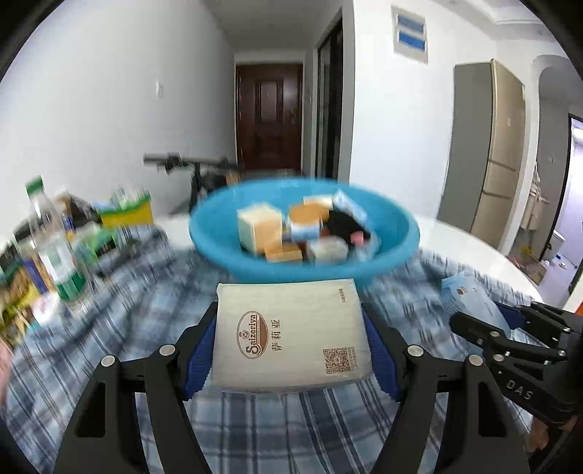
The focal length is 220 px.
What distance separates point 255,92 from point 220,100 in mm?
1261

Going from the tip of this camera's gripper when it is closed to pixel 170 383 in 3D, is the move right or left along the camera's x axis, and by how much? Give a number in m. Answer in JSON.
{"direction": "left", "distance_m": 0.040}

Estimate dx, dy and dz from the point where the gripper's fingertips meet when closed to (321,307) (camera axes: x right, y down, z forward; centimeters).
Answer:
(1.5, -0.4, -2.2)

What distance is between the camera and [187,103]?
1.413 metres

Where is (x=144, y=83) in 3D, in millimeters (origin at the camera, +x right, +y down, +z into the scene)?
(-784, -872, 760)

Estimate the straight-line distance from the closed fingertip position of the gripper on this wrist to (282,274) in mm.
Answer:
67

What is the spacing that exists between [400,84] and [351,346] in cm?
185.2

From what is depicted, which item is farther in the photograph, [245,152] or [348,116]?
[245,152]

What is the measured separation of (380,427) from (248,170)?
14.516 feet

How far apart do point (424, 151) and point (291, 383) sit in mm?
1965

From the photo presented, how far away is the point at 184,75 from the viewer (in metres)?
1.220

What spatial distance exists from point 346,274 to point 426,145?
72.92 inches

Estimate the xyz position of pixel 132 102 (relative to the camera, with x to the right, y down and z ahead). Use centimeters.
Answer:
(-77.8, -70.5, 71.4)

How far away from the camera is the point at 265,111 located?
3.553 m

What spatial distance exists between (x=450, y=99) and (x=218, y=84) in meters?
2.625

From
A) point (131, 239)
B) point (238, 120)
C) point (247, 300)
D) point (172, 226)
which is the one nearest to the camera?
point (247, 300)

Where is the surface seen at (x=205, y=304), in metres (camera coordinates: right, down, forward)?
(-0.119, 0.081, 0.290)

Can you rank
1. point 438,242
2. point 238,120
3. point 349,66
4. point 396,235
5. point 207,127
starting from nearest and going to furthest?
1. point 396,235
2. point 438,242
3. point 349,66
4. point 207,127
5. point 238,120

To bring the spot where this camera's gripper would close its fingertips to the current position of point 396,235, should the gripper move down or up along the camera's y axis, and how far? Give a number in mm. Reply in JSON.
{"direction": "up", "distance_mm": 51}

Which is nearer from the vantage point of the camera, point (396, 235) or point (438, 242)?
point (396, 235)

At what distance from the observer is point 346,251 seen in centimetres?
33.0

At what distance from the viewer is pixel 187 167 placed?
81.2cm

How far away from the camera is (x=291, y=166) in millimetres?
4160

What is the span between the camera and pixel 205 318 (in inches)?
3.82

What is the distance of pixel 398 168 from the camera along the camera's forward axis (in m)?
1.570

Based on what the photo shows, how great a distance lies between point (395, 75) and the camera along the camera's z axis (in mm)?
1163

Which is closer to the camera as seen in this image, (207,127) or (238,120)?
(207,127)
